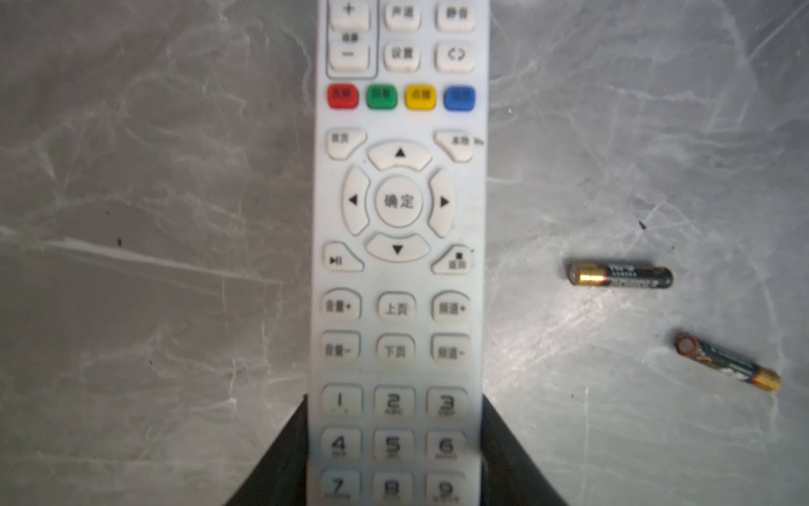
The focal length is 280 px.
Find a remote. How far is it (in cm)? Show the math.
Position in the image: (403, 55)
Edge pixels: (312, 251), (484, 254)
Size in pixels = √((484 - 312)² + (254 - 251)²) = 172 px
Actual size ≈ 4.6 cm
Distance = focal length × actual size / size in pixels = 280 × 4.6 / 172 = 7.5 cm
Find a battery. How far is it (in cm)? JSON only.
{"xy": [591, 275], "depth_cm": 13.3}
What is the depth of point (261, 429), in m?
0.160
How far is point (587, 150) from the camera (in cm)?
13.5
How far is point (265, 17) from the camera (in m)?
0.136
